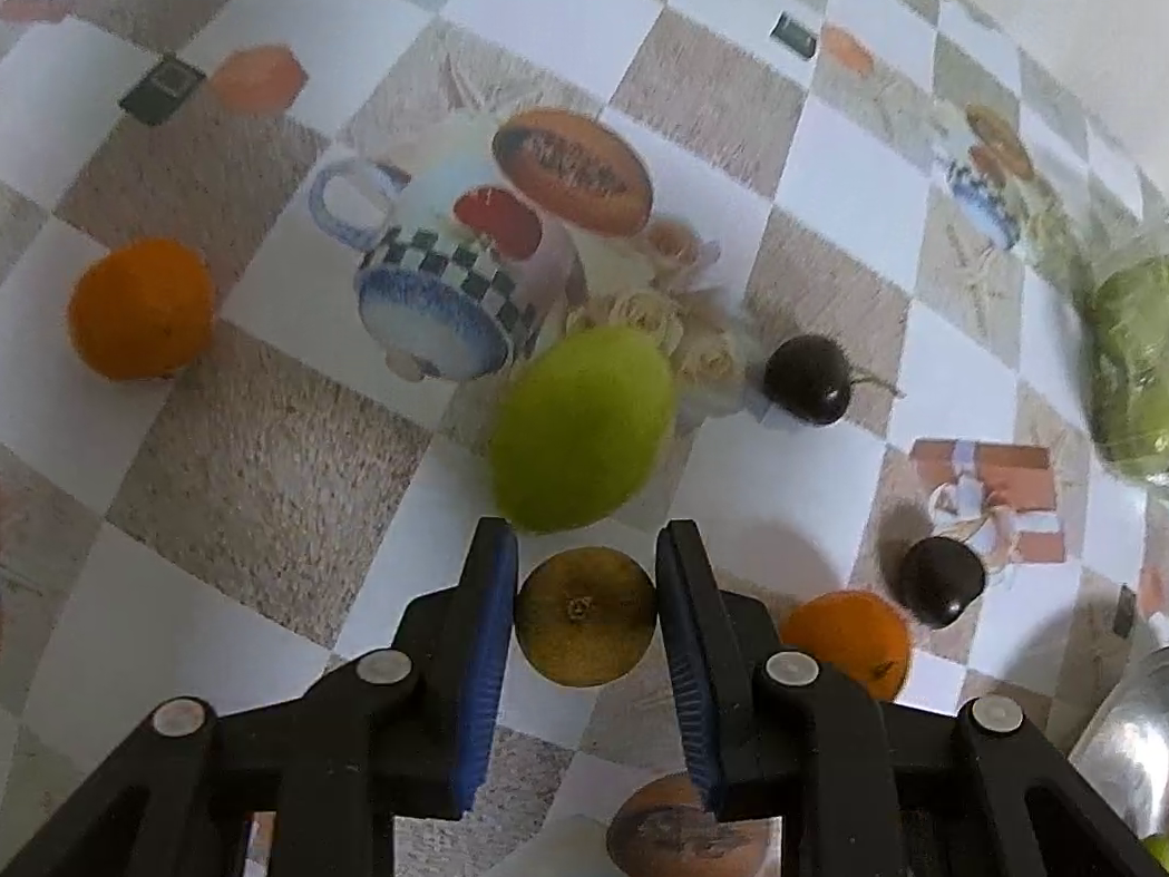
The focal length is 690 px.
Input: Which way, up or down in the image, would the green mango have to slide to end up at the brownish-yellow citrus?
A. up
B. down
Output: B. down
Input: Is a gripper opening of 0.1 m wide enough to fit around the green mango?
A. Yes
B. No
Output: A. Yes
